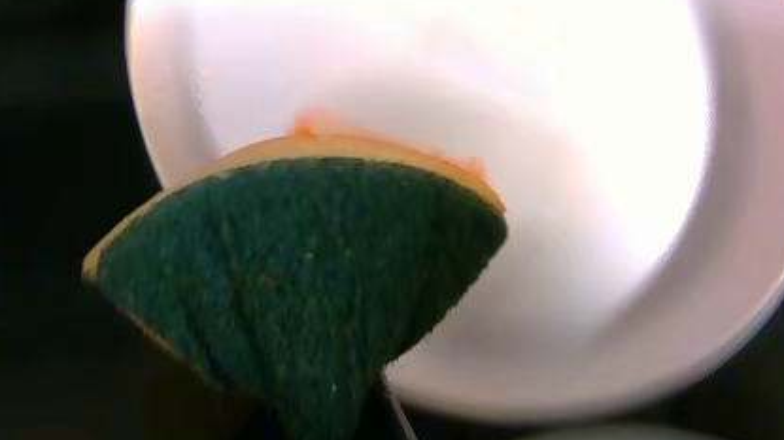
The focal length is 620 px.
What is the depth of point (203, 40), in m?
0.17
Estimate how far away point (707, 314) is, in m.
0.15
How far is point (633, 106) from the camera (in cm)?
18.5
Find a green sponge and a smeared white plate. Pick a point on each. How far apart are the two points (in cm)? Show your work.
Green sponge: at (308, 269), depth ≈ 7.5 cm
Smeared white plate: at (478, 70), depth ≈ 19.1 cm
Offset in the image plane ≈ 6.5 cm
Depth offset = 19.1 - 7.5 = 11.6 cm
Straight-line distance = √(offset in the image plane² + depth offset²) = √(6.5² + 11.6²) = 13.3 cm
